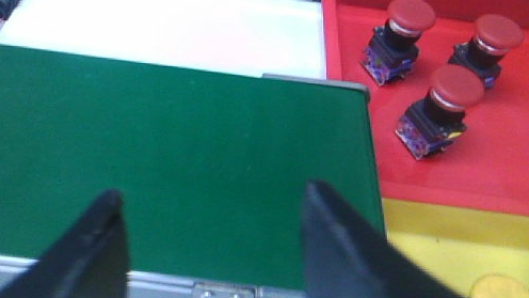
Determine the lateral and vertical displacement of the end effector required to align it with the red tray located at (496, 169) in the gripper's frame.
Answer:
Shift 225 millimetres to the right and 143 millimetres down.
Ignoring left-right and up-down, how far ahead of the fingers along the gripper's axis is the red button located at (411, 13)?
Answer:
318 millimetres.
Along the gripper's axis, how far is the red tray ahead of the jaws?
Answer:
276 millimetres forward.
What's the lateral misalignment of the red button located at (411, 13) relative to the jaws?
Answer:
Something like 157 millimetres to the right.
